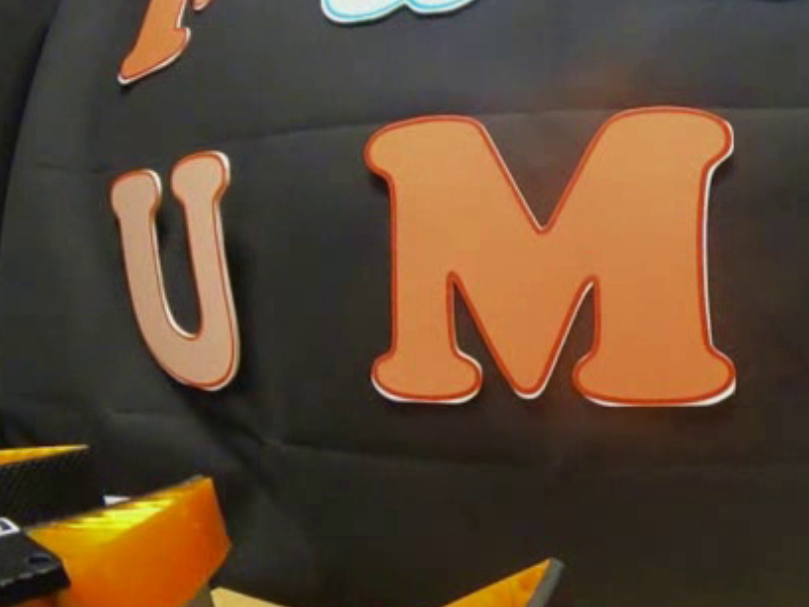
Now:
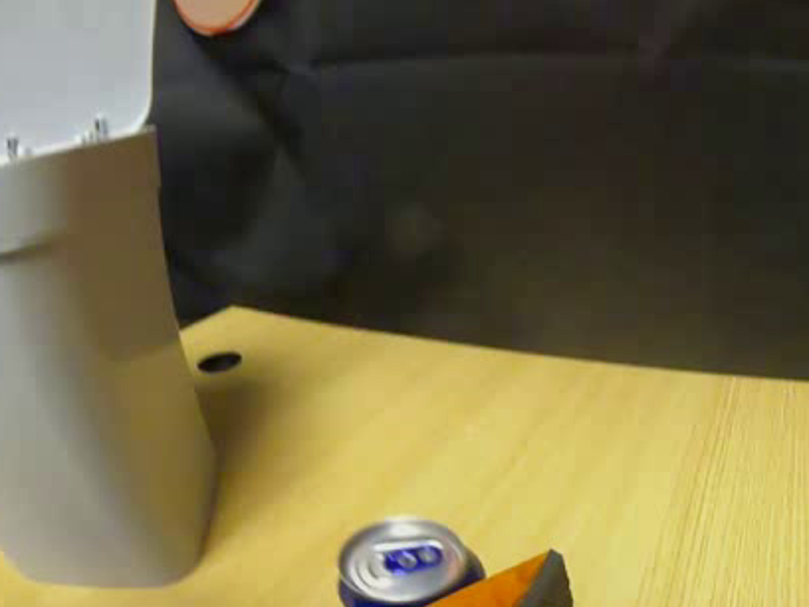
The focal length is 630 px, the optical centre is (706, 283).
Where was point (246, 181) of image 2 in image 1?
[233, 507]
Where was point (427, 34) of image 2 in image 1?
[380, 436]
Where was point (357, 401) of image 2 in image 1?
out of view
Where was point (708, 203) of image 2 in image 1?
[610, 560]
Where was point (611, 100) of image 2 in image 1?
[529, 495]
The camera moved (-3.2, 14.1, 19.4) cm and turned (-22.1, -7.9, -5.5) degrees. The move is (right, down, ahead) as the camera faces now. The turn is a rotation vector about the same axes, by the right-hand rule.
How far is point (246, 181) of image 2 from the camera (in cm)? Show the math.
Match in image 1: (233, 507)
Lens distortion: too large to triangulate
Estimated depth ≈ 53.7 cm
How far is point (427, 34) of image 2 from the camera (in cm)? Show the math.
Match in image 1: (380, 436)
Lens distortion: too large to triangulate
Estimated depth ≈ 43.4 cm
